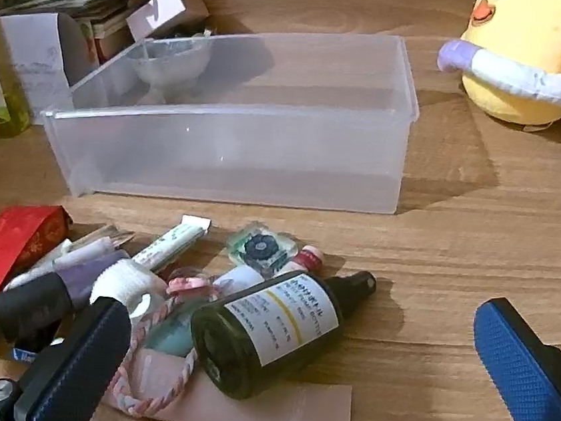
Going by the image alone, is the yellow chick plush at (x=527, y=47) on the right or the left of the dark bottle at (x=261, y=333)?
right
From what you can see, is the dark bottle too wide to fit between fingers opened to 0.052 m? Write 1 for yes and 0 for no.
0
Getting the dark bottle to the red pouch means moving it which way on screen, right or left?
left
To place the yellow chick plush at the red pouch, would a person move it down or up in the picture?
down
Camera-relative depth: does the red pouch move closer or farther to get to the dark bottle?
closer
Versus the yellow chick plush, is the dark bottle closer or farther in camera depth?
closer
